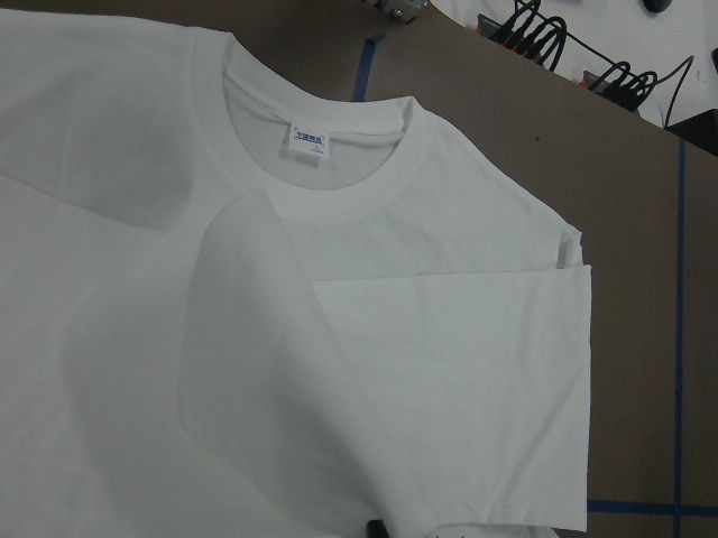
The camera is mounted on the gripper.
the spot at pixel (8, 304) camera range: 285 millimeters
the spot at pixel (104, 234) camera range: 313 millimeters
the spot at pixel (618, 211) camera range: 531 millimeters
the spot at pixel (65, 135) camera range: 313 millimeters
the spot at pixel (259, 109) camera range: 371 millimeters
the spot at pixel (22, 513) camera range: 268 millimeters
